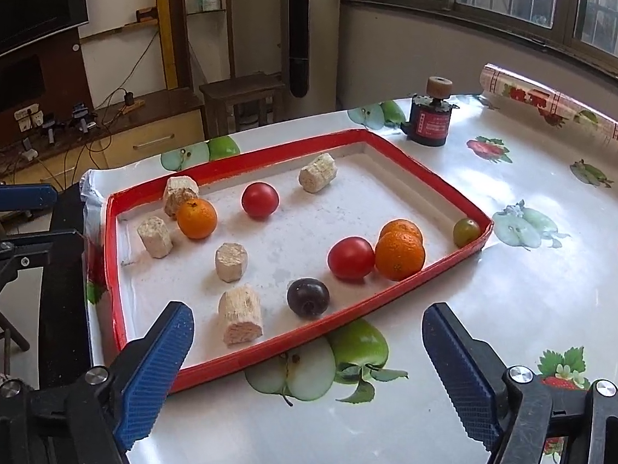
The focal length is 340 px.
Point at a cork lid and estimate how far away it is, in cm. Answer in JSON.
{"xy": [438, 88], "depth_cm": 38.7}
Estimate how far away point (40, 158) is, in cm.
130.7
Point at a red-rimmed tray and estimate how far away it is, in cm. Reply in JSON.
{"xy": [380, 184], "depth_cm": 35.0}
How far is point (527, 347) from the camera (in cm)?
19.5
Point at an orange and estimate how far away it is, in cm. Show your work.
Location: (399, 251)
Opposite edges: (388, 232), (409, 275)
Span in the image = √((409 - 388)² + (275 - 232)²) = 48 px
Actual span ≈ 3.3 cm
Distance = focal length · actual span / span in the image = 340 · 3.3 / 48 = 23.4 cm
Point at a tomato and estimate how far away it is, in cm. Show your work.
Location: (350, 258)
Opposite edges: (327, 258), (374, 258)
Span in the image = 374 - 327 = 47 px
Actual span ≈ 3.4 cm
Distance = focal length · actual span / span in the image = 340 · 3.4 / 47 = 24.6 cm
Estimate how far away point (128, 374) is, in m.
0.071
